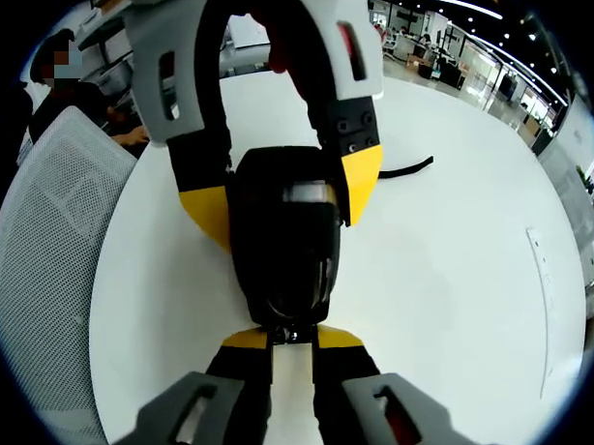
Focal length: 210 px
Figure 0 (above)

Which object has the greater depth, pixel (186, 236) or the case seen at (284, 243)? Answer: pixel (186, 236)
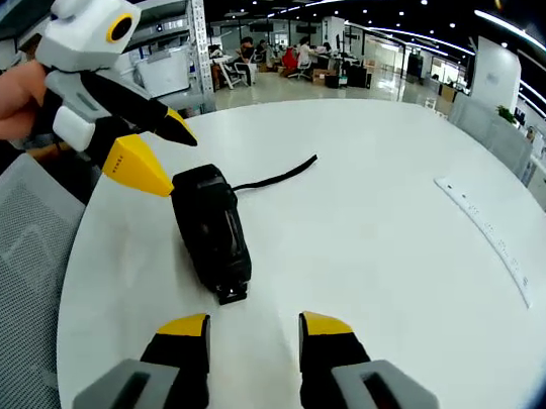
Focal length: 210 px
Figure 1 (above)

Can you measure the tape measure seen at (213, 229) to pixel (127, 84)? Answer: 166mm
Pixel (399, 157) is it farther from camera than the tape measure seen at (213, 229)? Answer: yes
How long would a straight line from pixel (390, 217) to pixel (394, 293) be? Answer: 101mm
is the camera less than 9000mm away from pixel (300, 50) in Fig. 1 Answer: yes
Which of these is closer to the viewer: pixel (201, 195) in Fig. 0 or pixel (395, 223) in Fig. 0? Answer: pixel (201, 195) in Fig. 0
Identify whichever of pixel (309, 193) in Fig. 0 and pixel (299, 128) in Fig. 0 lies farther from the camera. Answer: pixel (299, 128) in Fig. 0
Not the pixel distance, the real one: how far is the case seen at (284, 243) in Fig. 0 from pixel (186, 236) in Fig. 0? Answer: 121mm
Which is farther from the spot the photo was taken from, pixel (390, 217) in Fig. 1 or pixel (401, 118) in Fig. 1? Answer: pixel (401, 118) in Fig. 1
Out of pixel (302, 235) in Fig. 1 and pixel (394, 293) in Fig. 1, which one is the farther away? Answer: pixel (302, 235) in Fig. 1
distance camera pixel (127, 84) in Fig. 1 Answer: 146mm
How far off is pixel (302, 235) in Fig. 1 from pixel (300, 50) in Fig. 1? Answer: 5006mm
